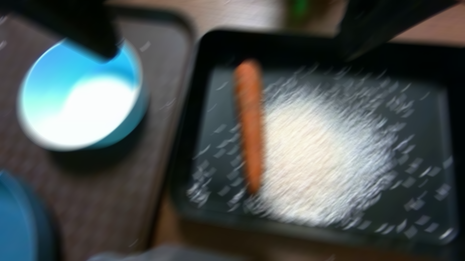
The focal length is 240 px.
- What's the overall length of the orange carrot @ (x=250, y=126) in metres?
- ~0.133m
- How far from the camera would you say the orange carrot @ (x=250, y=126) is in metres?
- ~0.226m
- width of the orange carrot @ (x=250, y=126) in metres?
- ~0.022m
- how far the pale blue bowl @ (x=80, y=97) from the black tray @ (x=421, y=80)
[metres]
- ~0.376m
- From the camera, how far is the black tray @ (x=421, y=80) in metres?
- ~0.247m
